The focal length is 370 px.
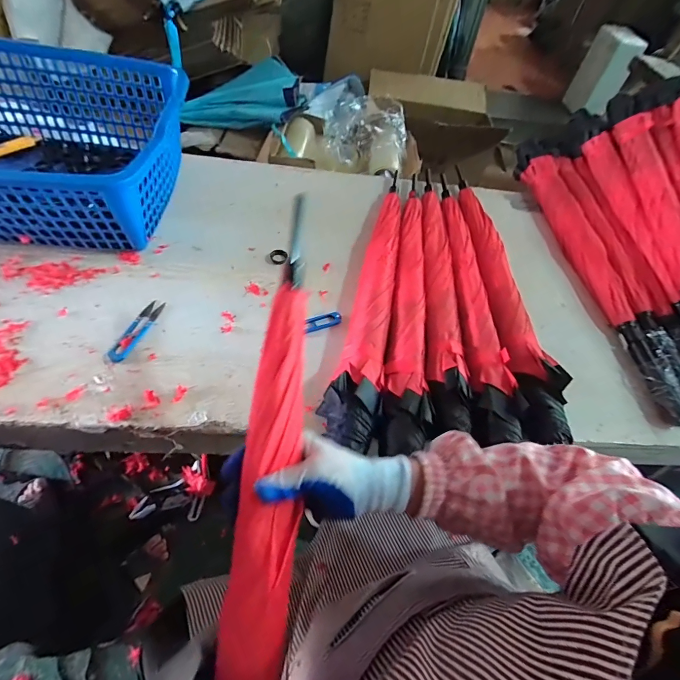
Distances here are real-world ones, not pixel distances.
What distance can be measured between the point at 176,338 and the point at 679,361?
0.775 meters

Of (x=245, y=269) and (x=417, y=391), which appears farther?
(x=245, y=269)

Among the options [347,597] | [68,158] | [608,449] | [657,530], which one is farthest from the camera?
[68,158]

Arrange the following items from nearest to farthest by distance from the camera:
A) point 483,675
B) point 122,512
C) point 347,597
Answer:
point 483,675
point 347,597
point 122,512

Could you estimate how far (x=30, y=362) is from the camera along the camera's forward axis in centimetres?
49.9

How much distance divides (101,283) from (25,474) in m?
0.839

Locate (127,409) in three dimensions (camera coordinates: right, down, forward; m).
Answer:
(-0.275, 0.090, 0.478)

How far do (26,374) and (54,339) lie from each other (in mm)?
58

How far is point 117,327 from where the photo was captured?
0.541 m

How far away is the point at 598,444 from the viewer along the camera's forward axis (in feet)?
1.774

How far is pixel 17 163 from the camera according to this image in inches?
26.63

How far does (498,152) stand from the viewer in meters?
1.531

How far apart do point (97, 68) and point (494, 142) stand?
1306mm

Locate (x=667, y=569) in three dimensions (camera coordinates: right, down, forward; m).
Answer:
(0.188, 0.132, 0.213)

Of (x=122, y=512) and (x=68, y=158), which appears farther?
(x=122, y=512)

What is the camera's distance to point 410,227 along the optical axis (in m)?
0.697

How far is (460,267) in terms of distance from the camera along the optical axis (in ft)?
2.088

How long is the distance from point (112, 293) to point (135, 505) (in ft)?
2.423

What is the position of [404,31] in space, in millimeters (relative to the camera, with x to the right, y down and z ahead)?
(278, -1334, 1599)

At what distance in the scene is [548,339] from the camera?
669 mm

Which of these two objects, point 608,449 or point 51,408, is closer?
point 51,408

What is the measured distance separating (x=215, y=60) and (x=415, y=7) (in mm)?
875

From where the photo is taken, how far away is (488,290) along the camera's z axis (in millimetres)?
624
